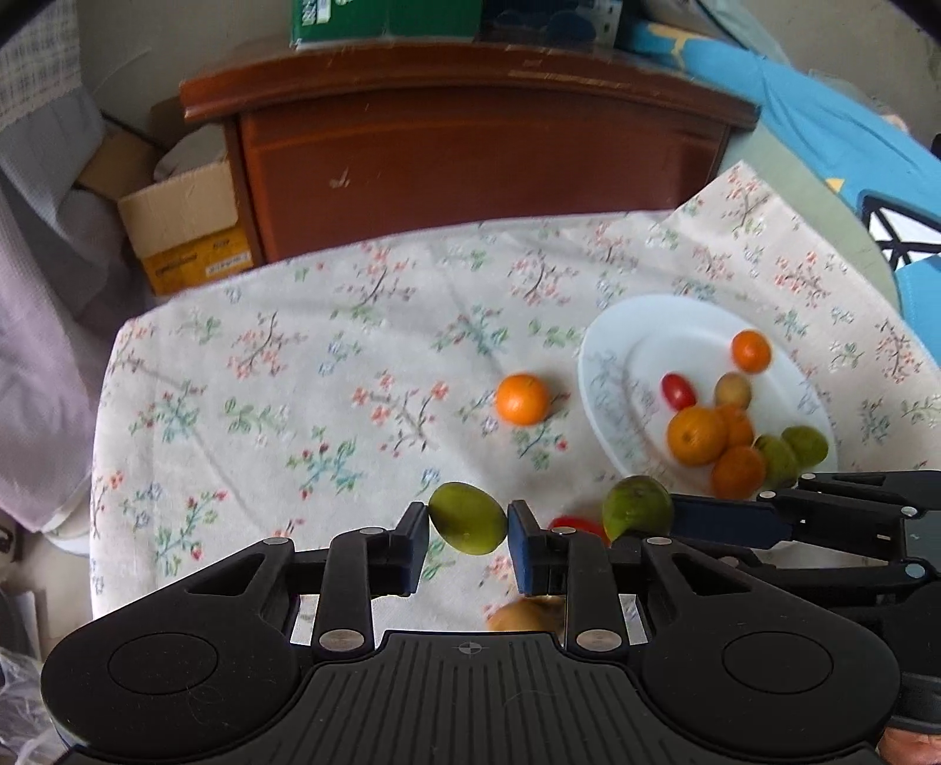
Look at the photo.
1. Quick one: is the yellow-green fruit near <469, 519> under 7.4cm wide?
Yes
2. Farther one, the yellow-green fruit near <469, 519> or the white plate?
The white plate
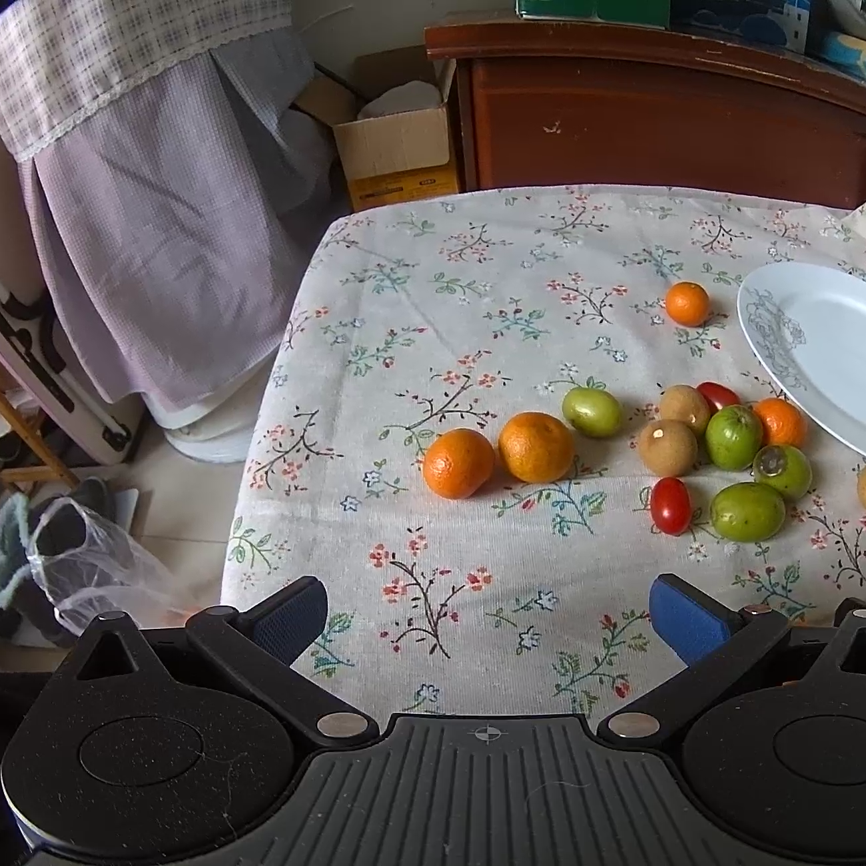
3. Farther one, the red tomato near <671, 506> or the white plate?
The white plate
